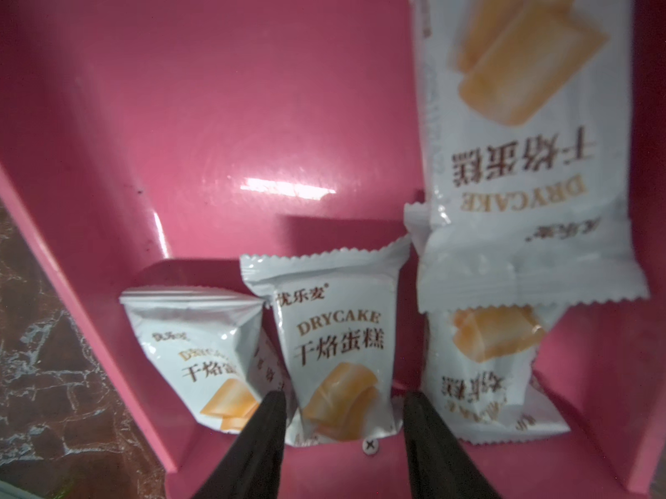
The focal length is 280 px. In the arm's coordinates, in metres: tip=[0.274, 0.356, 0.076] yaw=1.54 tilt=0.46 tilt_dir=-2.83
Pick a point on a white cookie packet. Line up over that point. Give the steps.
White cookie packet: at (204, 342)
Spot straight below the gripper: (345, 401)
Gap right in the image ≈ -0.051 m
Gap up in the image ≈ 0.018 m
Image right, in the arm's axes = (cos(yaw), sin(yaw)) = (cos(1.54), sin(1.54)) = (0.031, 1.000)
Image up, in the arm's axes = (-sin(yaw), cos(yaw)) = (-1.000, 0.031)
Move = gap right · image right + gap up · image up = -0.051 · (0.031, 1.000) + 0.018 · (-1.000, 0.031) = (-0.020, -0.050) m
New position = tip + move = (0.274, 0.356) + (-0.020, -0.050) = (0.254, 0.306) m
Length of the move = √((-0.020)² + (-0.050)²) = 0.054 m
Already lined up (within 0.02 m)? 0.054 ≥ 0.02, so no
